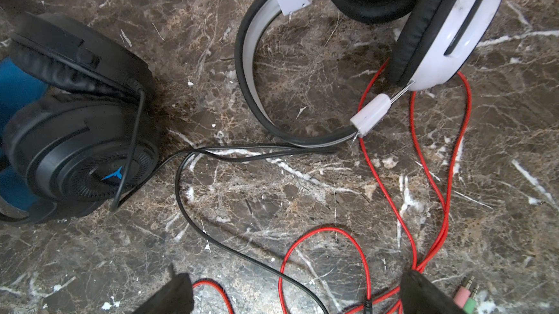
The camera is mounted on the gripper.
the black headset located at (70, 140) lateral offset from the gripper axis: left by 17 centimeters
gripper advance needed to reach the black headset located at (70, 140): 9 centimeters
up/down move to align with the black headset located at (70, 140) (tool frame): up by 3 centimeters
